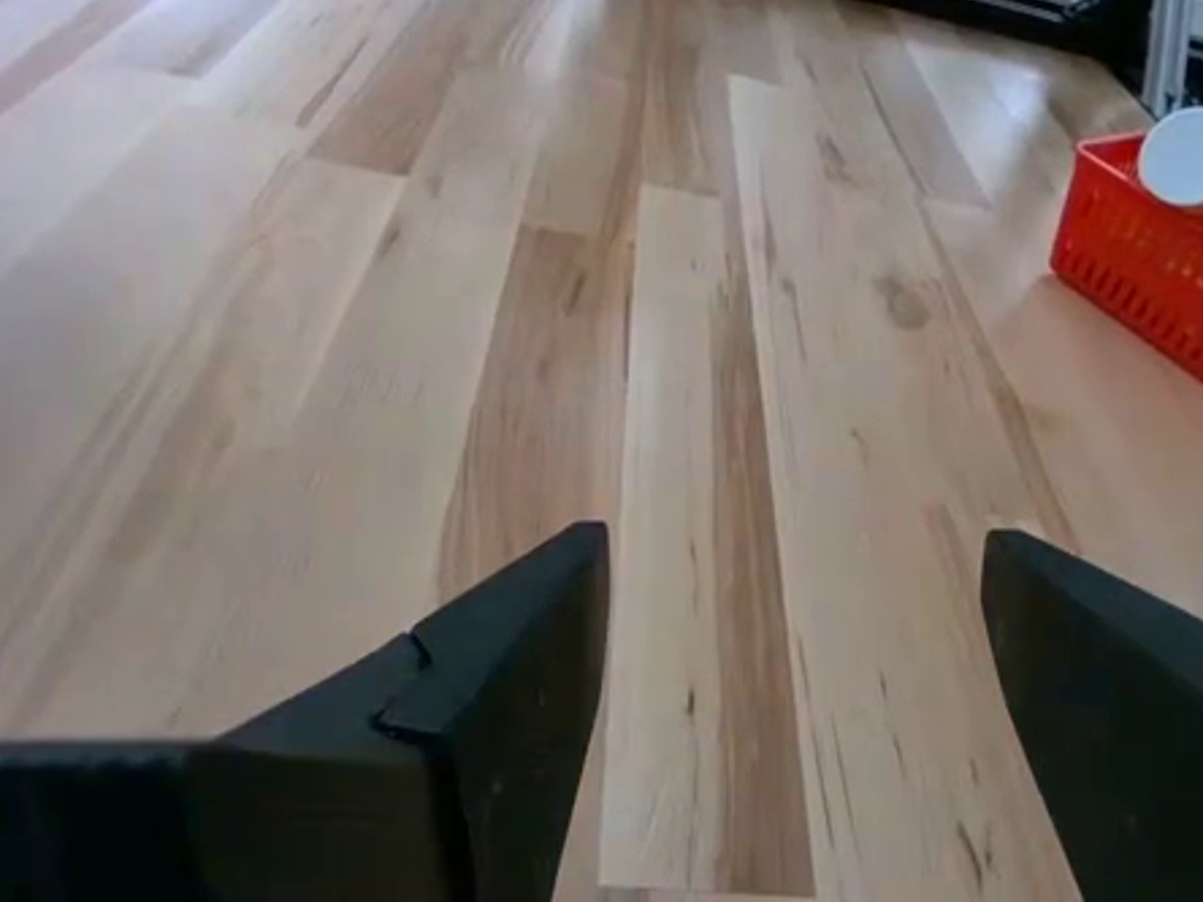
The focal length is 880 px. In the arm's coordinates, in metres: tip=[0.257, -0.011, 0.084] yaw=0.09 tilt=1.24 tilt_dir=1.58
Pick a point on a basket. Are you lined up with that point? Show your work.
Basket: pixel (1152, 261)
Where the gripper would land if lowered vertically: (670, 897)
Gap right in the image ≈ 0.179 m
Gap up in the image ≈ 0.246 m
Image right, in the arm's axes = (cos(yaw), sin(yaw)) = (cos(0.09), sin(0.09)) = (0.996, 0.090)
Image up, in the arm's axes = (-sin(yaw), cos(yaw)) = (-0.090, 0.996)
Move = gap right * image right + gap up * image up = 0.179 * (0.996, 0.090) + 0.246 * (-0.090, 0.996) = (0.156, 0.261) m
Goal = tip + move = (0.257, -0.011) + (0.156, 0.261) = (0.413, 0.250) m
Distance to move = sqrt(0.156^2 + 0.261^2) = 0.304 m
Lined up (within 0.02 m)? 0.304 >= 0.02, so no
